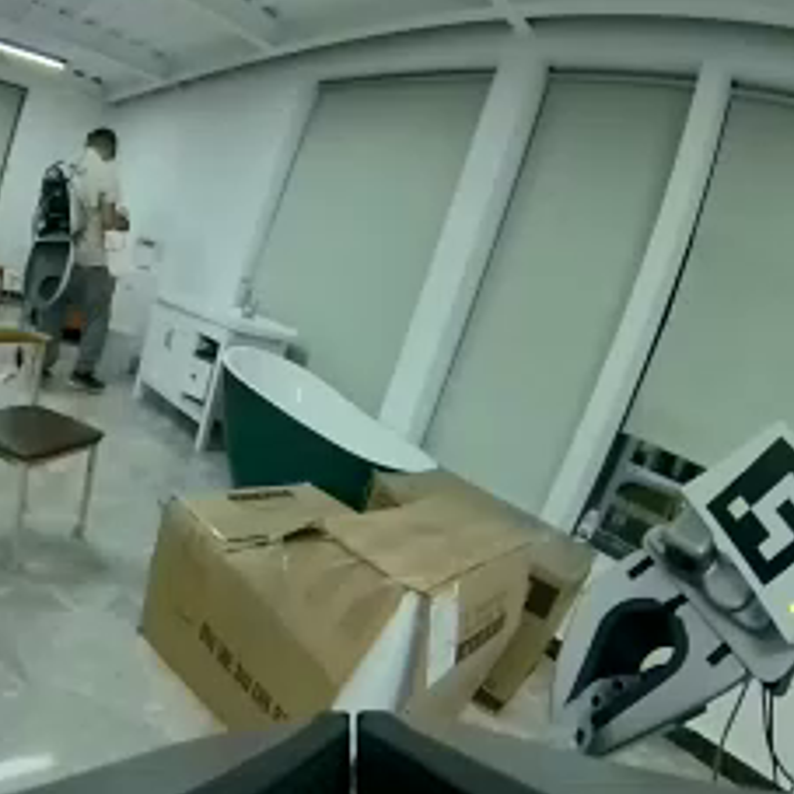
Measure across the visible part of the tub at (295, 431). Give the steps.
Physical size ≈ 93.5 cm
Edges: (225, 412), (420, 451)
Size in the image = √((420 − 225)² + (451 − 412)²) = 199 px
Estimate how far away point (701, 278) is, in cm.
186.6
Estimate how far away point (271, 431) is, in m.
2.321
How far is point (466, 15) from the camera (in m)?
2.170
